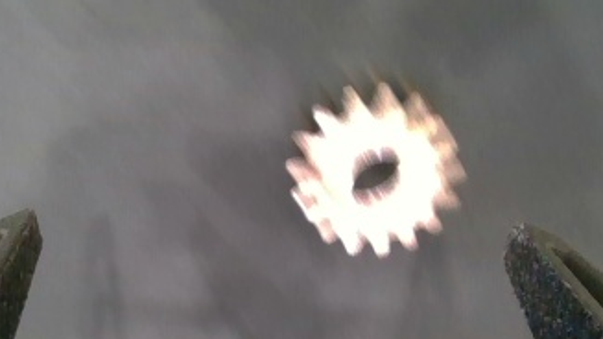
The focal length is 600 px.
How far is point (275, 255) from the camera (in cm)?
19.5
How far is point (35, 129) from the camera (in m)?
0.176
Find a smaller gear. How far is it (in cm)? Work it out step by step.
Position in the image: (377, 172)
Edges: (306, 217), (443, 126)
Apparent size = √((443 − 306)² + (217 − 126)²) = 164 px
Actual size ≈ 4.1 cm
Distance = focal length × actual size / apparent size = 600 × 4.1 / 164 = 15.0 cm
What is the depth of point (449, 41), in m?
0.157
